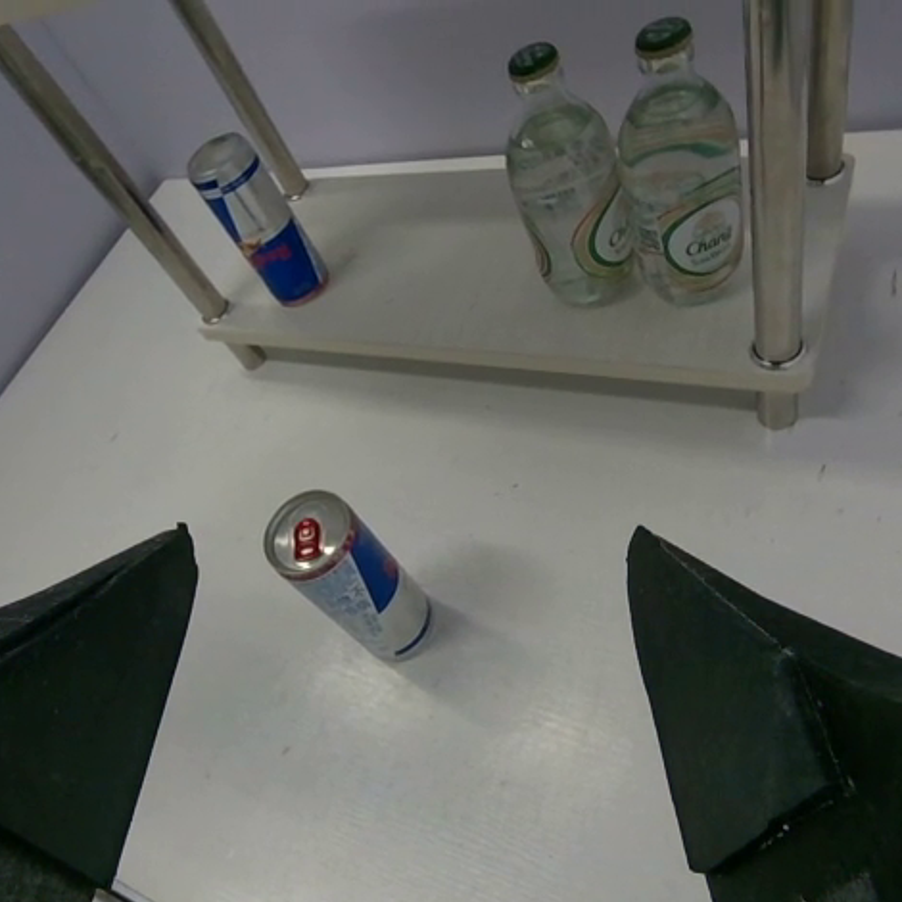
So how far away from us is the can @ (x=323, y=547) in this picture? 391 millimetres.
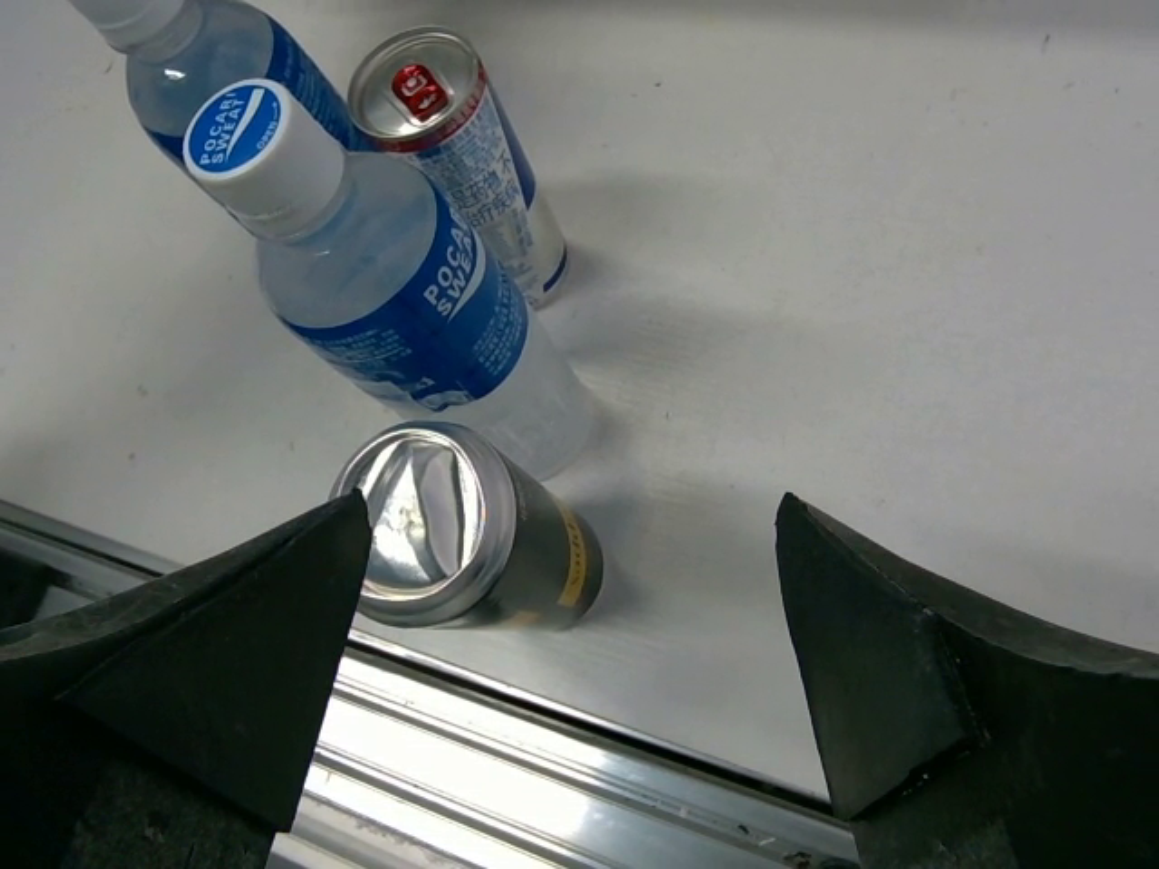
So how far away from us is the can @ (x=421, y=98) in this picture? 254 millimetres.
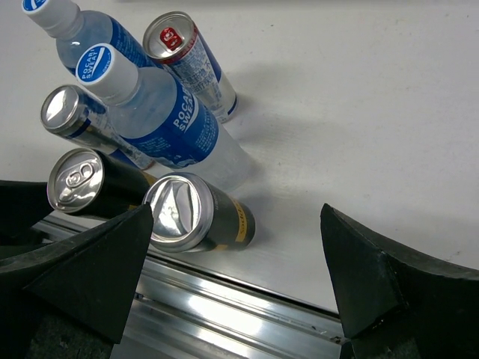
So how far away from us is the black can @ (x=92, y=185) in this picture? 226 millimetres.
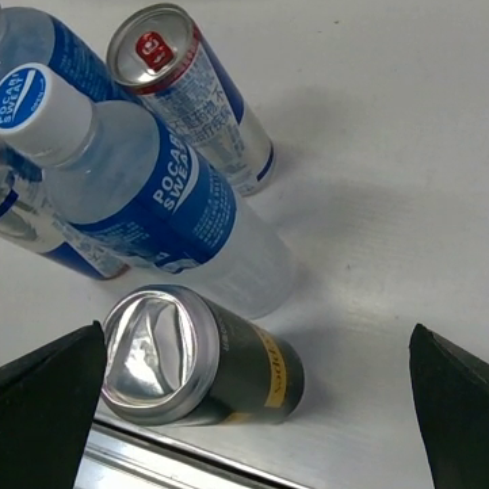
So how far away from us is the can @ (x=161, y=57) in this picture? 272 millimetres.
